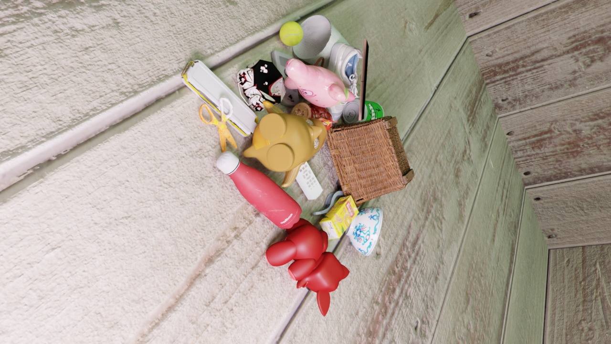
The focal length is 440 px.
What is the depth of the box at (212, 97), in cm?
98.1
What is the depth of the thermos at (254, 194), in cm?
97.8
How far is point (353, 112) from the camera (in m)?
1.365
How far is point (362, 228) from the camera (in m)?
1.212
